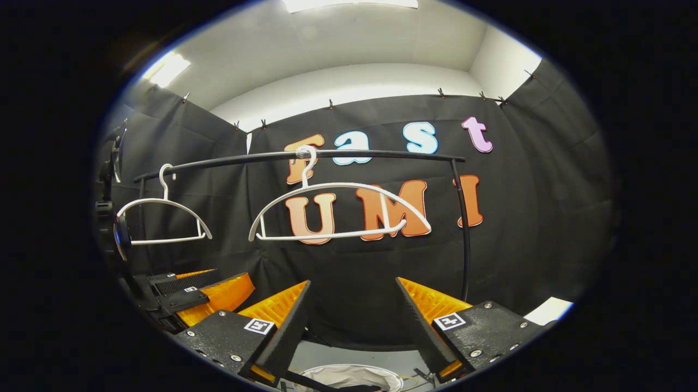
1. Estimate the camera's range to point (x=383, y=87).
Roughly 121.0 cm.
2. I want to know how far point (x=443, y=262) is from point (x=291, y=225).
Roughly 86.9 cm.
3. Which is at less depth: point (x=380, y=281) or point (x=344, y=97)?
Point (x=380, y=281).
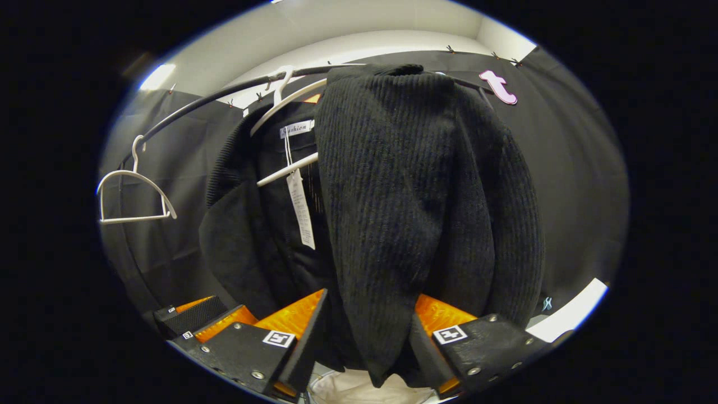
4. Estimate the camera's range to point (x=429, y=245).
Roughly 9.0 cm.
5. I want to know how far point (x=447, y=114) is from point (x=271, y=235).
Roughly 24.7 cm.
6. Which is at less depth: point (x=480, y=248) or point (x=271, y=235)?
Point (x=480, y=248).
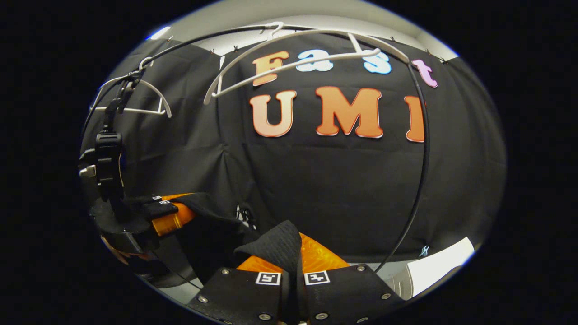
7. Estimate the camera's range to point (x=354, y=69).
Roughly 59.5 cm.
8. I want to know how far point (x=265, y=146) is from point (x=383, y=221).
Roughly 89.3 cm.
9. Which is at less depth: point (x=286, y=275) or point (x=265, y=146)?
Point (x=286, y=275).
